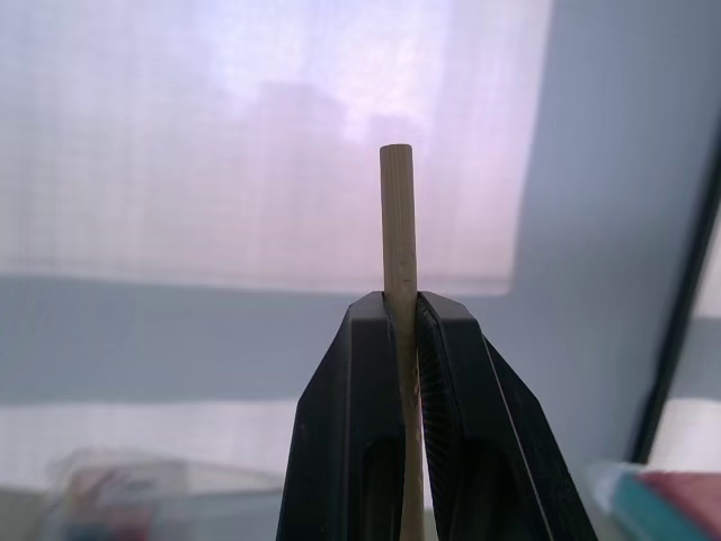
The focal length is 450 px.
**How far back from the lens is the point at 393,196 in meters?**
Approximately 0.099m

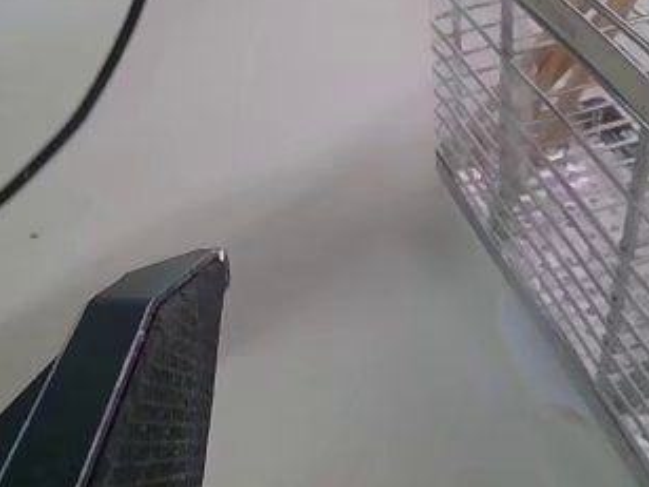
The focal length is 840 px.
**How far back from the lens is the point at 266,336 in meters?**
Approximately 0.330m

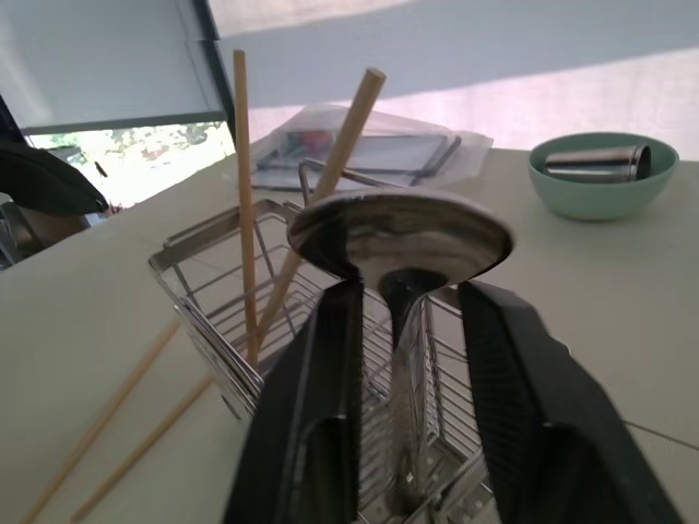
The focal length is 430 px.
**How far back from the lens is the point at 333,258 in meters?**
Approximately 0.095m

